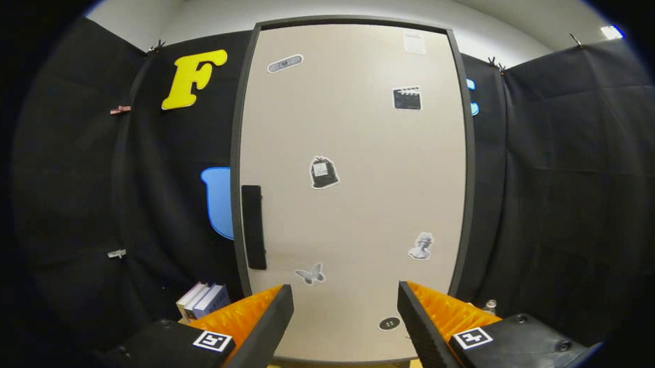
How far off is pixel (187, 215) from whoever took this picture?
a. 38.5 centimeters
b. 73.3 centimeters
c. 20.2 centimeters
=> b. 73.3 centimeters
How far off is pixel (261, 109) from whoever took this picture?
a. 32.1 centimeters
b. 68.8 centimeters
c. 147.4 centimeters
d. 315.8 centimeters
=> a. 32.1 centimeters
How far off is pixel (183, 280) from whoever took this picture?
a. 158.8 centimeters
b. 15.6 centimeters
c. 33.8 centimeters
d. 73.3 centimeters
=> d. 73.3 centimeters
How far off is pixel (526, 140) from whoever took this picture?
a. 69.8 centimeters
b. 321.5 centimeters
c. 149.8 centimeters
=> a. 69.8 centimeters
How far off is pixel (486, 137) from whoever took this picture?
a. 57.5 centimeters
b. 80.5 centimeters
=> b. 80.5 centimeters
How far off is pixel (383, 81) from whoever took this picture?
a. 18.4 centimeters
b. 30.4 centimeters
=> b. 30.4 centimeters
